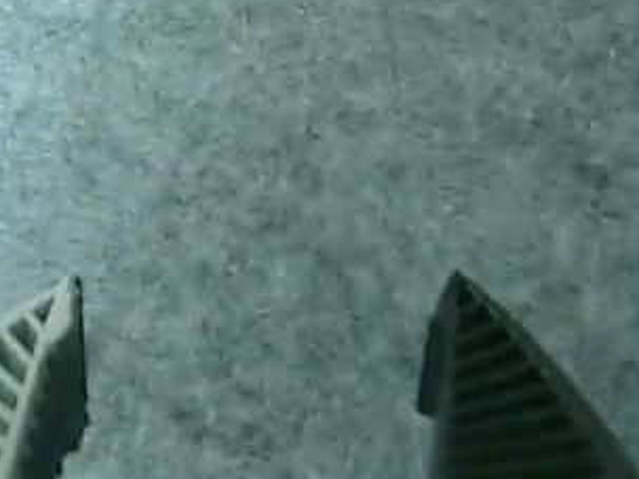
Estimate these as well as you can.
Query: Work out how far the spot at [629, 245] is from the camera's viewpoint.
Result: 0.229 m.
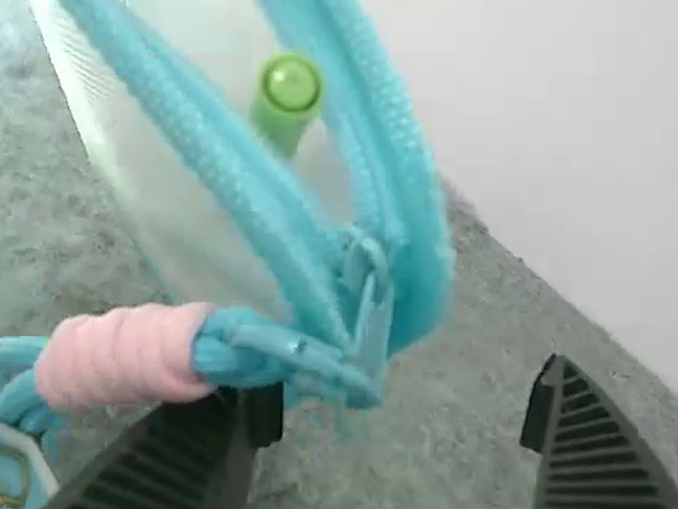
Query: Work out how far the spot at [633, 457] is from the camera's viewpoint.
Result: 0.095 m.
